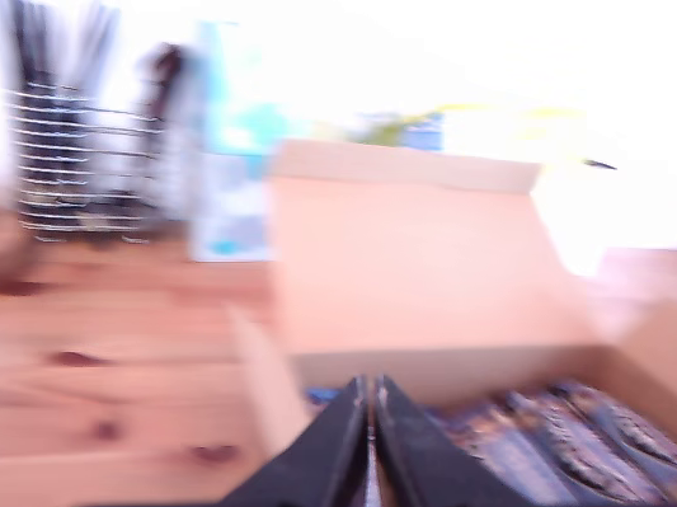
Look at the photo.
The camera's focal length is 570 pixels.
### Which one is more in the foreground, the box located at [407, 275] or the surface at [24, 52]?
From the camera's viewpoint, the closer of the box located at [407, 275] and the surface at [24, 52] is the box located at [407, 275].

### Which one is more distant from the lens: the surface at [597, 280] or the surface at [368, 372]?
Checking the surface at [597, 280] against the surface at [368, 372], the farther from the camera turns out to be the surface at [597, 280].

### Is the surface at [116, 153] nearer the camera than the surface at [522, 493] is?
No

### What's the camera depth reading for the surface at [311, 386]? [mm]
From the viewpoint of this photo, the surface at [311, 386] is 353 mm away.

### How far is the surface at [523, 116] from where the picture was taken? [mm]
The camera is separated from the surface at [523, 116] by 740 mm.

